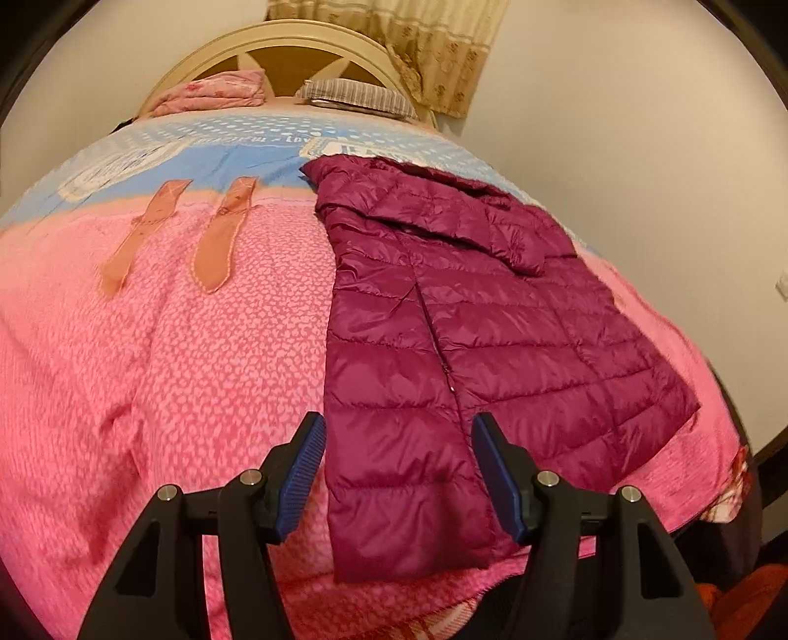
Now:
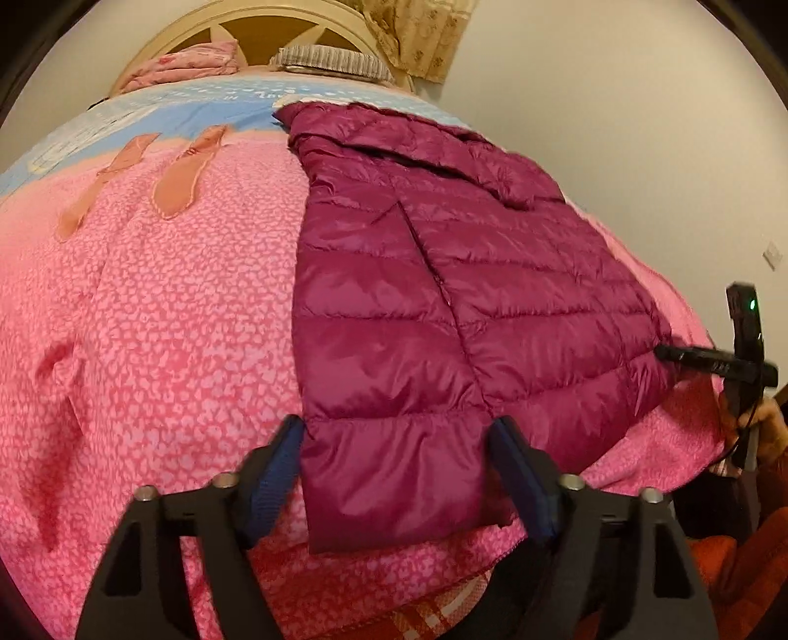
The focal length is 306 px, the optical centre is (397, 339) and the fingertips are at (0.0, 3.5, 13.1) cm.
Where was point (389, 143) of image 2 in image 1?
[409, 214]
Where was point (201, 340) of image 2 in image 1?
[249, 418]
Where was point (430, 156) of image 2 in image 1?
[447, 228]
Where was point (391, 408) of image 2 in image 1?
[399, 481]
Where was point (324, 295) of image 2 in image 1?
[350, 387]
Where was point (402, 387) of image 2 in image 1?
[409, 466]
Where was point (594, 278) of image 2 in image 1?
[595, 344]
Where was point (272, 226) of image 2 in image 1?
[303, 311]
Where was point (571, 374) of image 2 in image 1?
[555, 447]
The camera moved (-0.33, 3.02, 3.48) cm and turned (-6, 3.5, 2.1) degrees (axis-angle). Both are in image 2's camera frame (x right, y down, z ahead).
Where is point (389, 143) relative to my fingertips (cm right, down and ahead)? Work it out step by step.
Same point in image 1: (409, 214)
Lens distortion: too large to triangulate
Depth ≈ 26.0 cm
Right of the camera ≈ -0.8 cm
Down from the camera ≈ -19.6 cm
From the fingertips = (right, down, depth) - fingertips = (-0.8, -19.6, 26.0) - (0.0, 3.5, 13.1) = (-0.8, -23.1, 12.9) cm
If I closed now, would that point be between the fingertips? no
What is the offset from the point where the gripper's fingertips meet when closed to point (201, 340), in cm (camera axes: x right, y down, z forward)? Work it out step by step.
Same point in image 1: (249, 418)
Lens distortion: too large to triangulate
Depth ≈ 11.2 cm
Right of the camera ≈ -8.5 cm
Down from the camera ≈ 0.0 cm
From the fingertips = (right, down, depth) - fingertips = (-8.5, 0.0, 11.2) - (0.0, 3.5, 13.1) = (-8.5, -3.5, -1.9) cm
If I closed now, would that point be between the fingertips? no
